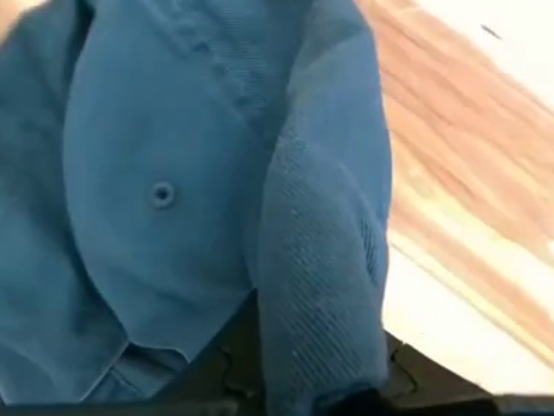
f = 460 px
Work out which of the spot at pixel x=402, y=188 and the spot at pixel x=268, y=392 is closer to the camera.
spot at pixel x=268, y=392
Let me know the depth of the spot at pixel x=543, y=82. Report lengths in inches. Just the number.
5.5
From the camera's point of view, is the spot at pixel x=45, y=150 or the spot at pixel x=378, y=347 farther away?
spot at pixel x=45, y=150
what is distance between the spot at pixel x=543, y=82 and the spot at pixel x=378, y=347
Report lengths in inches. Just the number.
4.3
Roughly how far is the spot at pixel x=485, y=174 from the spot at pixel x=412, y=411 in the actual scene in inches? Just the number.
4.6
